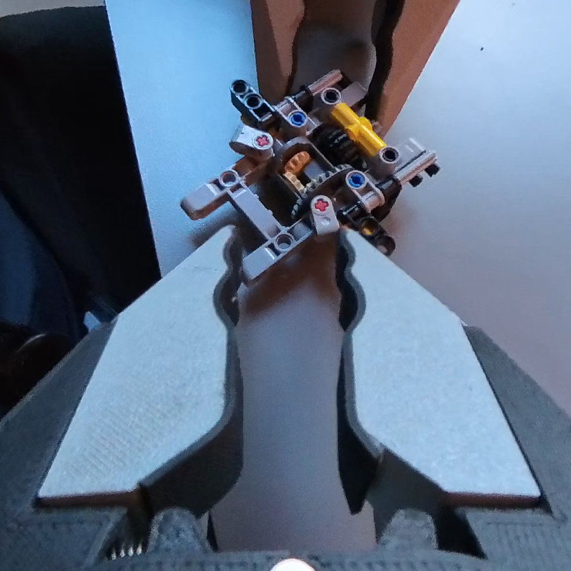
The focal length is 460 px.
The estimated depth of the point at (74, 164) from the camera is 29.8cm.
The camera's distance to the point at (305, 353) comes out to 16.3cm.
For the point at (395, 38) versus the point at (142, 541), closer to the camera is the point at (142, 541).
